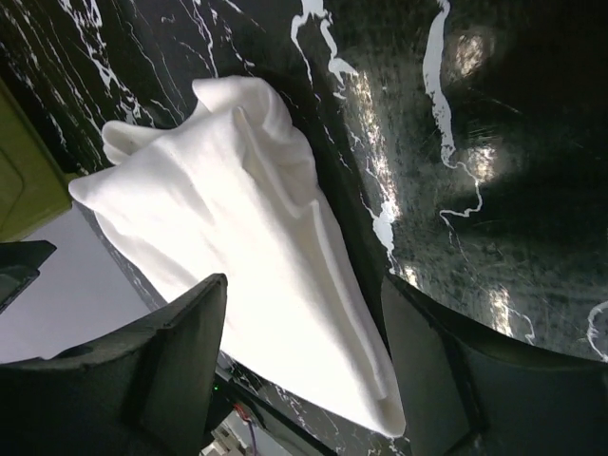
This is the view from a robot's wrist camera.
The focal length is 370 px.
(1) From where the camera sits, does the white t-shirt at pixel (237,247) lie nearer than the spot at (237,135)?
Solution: no
